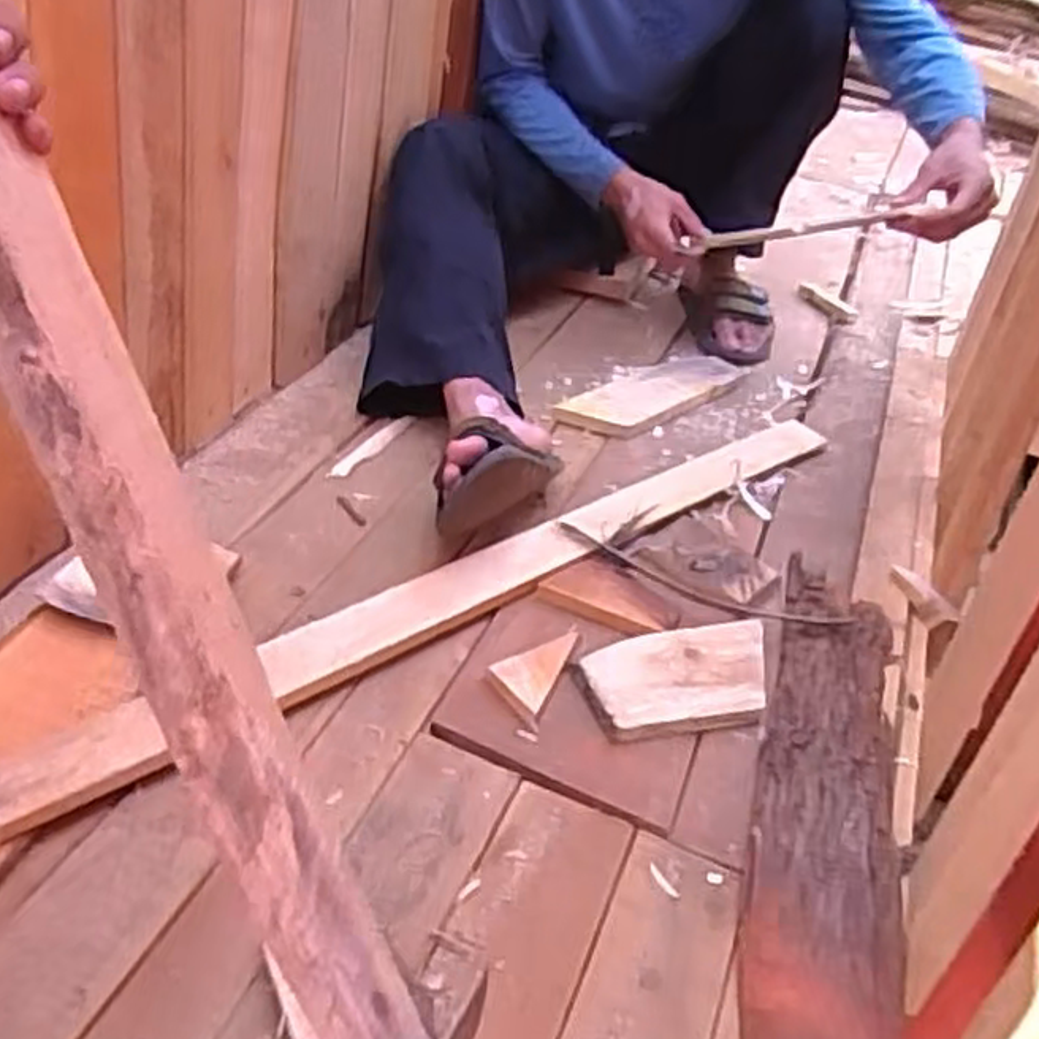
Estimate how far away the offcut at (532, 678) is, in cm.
86.5
